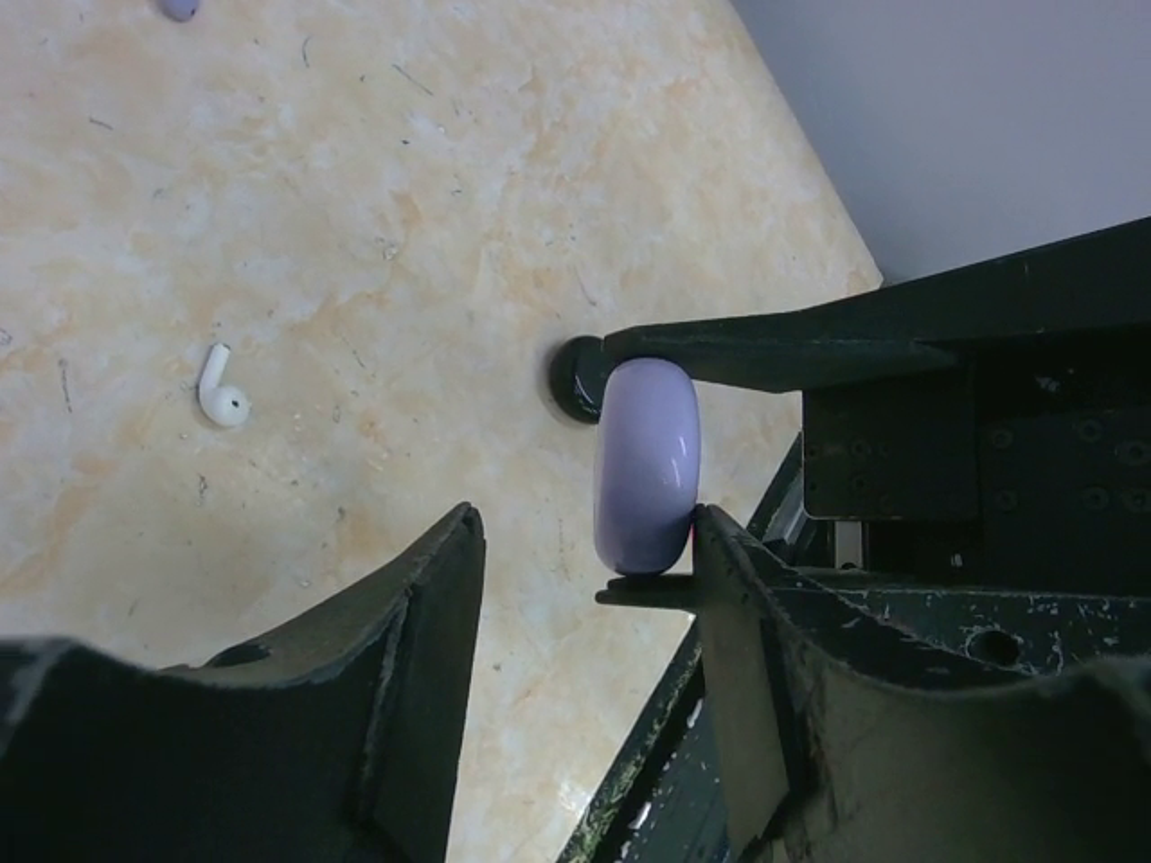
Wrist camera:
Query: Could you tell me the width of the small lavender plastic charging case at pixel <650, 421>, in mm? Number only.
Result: 21
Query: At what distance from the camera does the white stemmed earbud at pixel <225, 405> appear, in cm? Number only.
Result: 26.3
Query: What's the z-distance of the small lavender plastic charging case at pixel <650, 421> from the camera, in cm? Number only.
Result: 14.5
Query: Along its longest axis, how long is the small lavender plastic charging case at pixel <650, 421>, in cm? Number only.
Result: 4.6
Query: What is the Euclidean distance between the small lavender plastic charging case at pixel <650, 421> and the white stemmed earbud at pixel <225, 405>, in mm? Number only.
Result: 191
